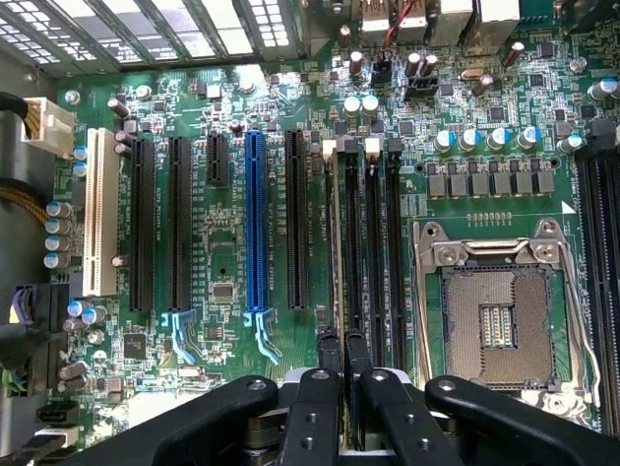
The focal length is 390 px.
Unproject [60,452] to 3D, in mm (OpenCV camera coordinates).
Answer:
(-125, 110, 191)

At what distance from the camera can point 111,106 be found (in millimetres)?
203

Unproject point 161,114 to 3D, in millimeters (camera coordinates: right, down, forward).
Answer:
(-81, -65, 211)

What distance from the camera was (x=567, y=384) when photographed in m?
0.18

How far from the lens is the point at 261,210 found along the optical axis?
19.4cm

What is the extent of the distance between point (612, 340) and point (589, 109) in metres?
0.11

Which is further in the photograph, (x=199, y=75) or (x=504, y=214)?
(x=199, y=75)

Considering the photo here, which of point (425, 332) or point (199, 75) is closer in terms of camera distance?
point (425, 332)

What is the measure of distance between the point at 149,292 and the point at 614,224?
0.23 meters

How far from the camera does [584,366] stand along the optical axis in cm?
17.8

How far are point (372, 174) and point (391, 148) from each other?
0.70 inches

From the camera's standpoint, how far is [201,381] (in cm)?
19.5

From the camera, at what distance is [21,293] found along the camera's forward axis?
0.586 feet

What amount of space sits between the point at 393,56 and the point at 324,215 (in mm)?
91

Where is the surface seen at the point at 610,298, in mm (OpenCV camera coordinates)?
(142, 31, 180)

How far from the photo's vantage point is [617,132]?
0.17 m

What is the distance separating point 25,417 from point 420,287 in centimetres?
20.9

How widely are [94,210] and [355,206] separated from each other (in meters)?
0.13

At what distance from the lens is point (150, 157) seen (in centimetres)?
20.4

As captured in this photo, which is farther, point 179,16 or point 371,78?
point 371,78

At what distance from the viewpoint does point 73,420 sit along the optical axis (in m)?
0.20
